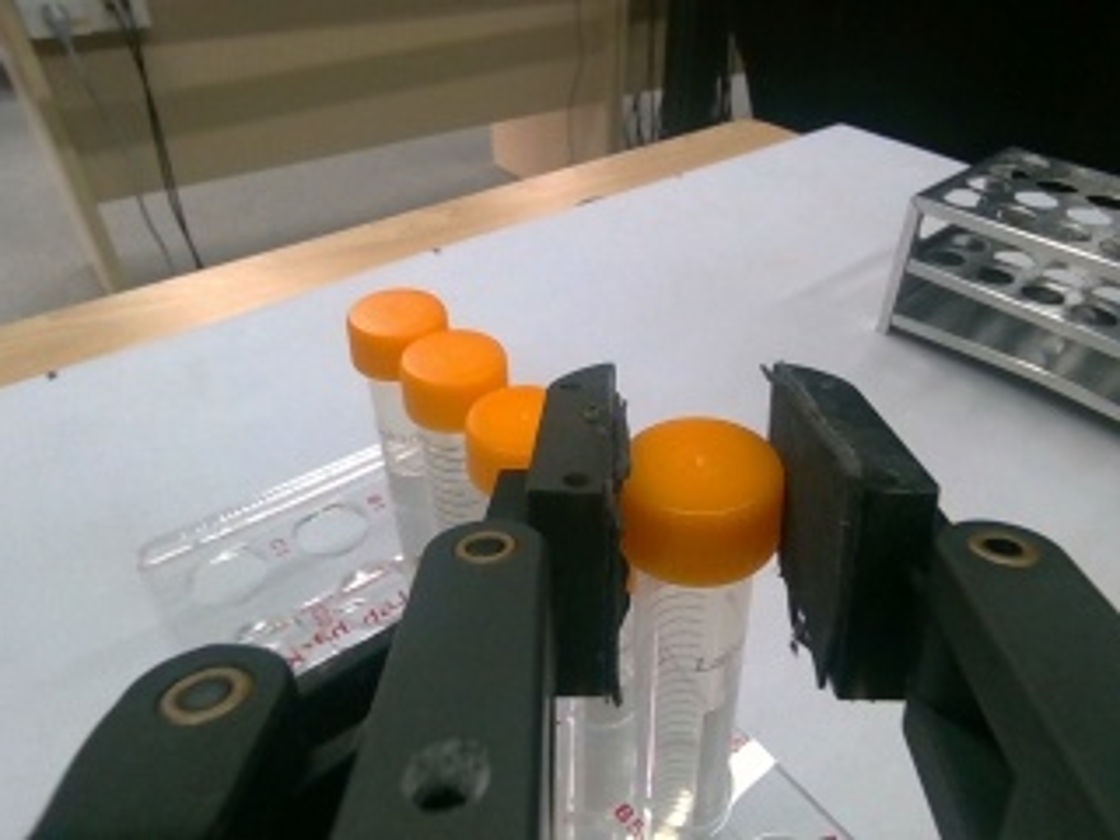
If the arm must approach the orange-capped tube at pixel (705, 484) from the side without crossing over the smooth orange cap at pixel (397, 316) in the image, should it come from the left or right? right
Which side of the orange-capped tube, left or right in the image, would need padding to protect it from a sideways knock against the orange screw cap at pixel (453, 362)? left
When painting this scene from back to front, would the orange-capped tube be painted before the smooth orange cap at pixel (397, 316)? no
